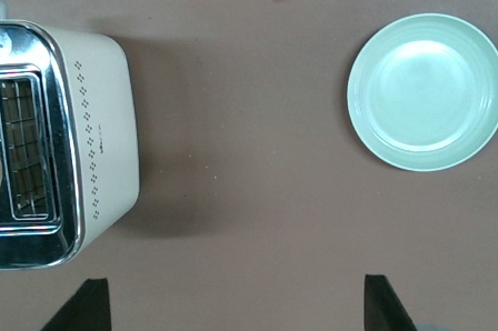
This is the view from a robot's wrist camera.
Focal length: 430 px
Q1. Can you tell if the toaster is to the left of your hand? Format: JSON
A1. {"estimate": true}

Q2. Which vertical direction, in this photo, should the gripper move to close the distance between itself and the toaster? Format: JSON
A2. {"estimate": "up"}

